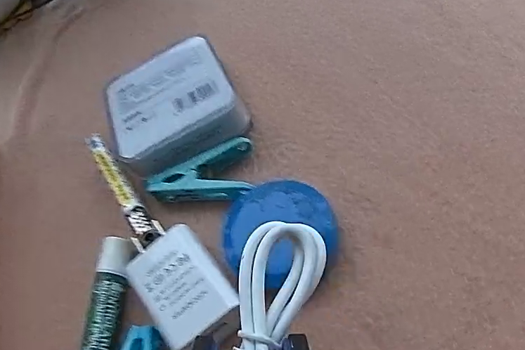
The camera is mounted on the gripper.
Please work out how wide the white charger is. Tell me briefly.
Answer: Best guess: 3.5 cm.
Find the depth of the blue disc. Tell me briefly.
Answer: 18.6 cm or so.
